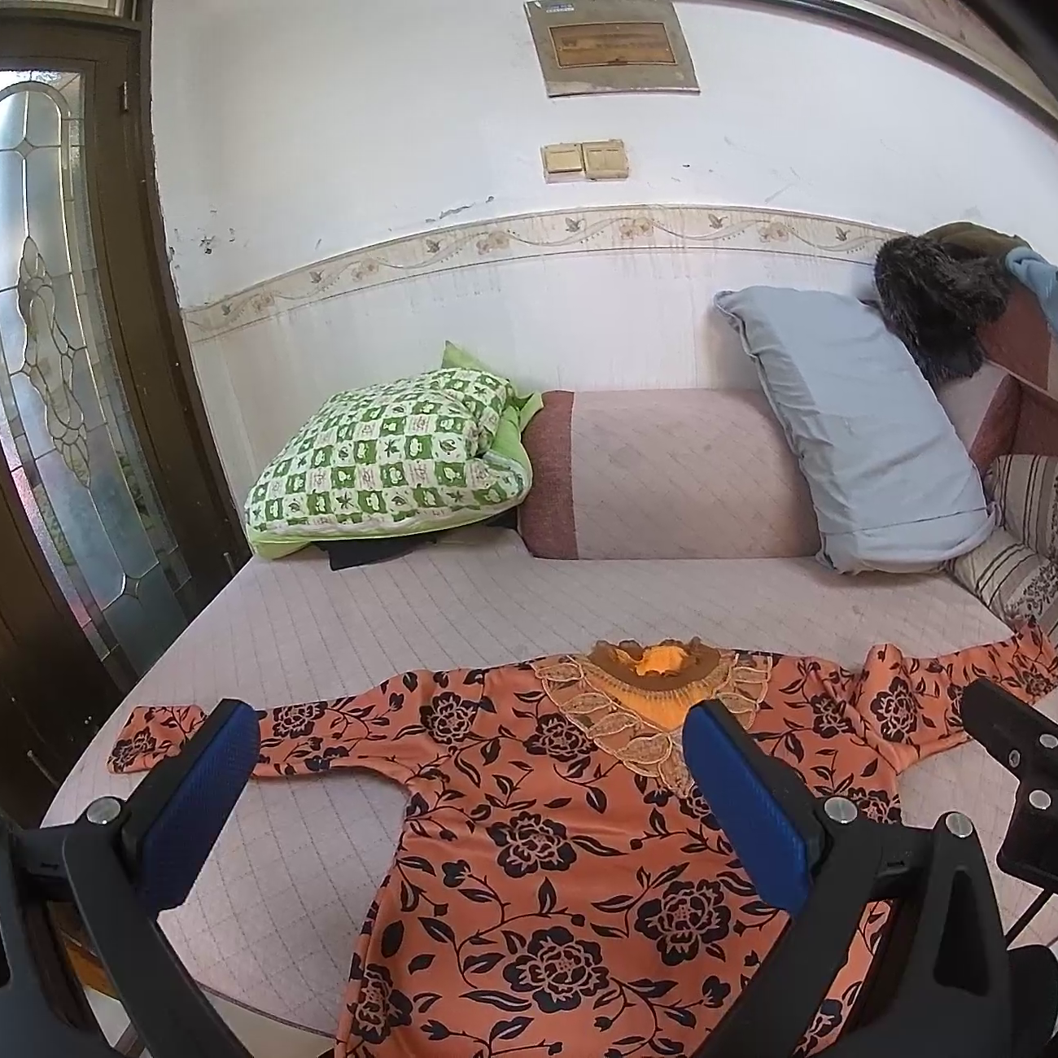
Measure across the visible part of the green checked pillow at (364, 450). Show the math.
Real size ~ 46.0 cm
Edges: (263, 469), (529, 422)
Apparent size = sqrt((529 - 263)**2 + (469 - 422)**2) = 270 px
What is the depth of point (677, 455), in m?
0.704
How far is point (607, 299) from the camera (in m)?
0.852
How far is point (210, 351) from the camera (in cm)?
110.5
